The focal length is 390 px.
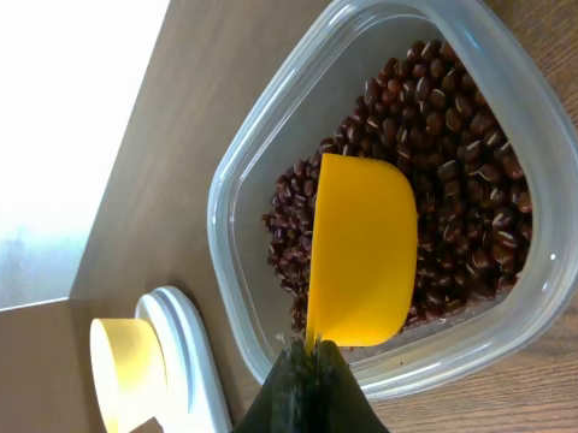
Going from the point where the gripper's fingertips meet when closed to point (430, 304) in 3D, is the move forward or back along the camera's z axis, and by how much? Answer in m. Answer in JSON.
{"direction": "forward", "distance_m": 0.054}

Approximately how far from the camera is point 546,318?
0.085m

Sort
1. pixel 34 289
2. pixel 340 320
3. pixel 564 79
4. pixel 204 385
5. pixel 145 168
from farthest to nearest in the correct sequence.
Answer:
pixel 34 289
pixel 145 168
pixel 204 385
pixel 564 79
pixel 340 320

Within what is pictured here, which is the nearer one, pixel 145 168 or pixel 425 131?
pixel 425 131

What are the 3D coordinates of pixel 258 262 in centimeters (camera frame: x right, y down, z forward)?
(-1.6, 2.4, 20.8)

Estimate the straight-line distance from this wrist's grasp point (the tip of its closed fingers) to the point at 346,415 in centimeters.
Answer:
3.6

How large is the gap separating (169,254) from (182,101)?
179mm

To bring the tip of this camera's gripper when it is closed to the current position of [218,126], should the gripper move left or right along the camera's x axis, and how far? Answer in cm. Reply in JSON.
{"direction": "left", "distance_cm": 6.9}

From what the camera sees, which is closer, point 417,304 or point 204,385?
point 417,304

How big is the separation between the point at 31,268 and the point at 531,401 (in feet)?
3.316

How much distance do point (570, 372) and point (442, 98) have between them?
11.4cm

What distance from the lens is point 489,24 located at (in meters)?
0.090

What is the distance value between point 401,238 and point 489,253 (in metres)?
0.032

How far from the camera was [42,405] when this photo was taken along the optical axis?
0.999m

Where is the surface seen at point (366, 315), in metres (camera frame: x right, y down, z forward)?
(0.023, 0.029, 0.114)

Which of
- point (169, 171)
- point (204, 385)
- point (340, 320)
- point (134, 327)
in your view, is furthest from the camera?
point (169, 171)

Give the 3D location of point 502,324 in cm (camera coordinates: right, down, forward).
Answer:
(5.1, 2.6, 8.9)

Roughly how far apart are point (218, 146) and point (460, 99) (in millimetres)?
267

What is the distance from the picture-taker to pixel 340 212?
0.388 feet

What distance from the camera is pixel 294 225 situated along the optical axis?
0.194 m

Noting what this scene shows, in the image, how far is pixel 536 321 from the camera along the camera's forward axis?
3.37 inches

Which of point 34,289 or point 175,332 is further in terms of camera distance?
point 34,289

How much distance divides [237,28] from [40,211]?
0.574m

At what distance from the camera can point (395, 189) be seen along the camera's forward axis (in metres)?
0.125

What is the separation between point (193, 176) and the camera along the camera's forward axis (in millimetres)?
409

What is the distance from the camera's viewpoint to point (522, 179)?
111mm

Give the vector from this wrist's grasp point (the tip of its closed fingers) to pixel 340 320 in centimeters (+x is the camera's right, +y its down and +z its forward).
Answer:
(0.8, -0.4, 1.8)
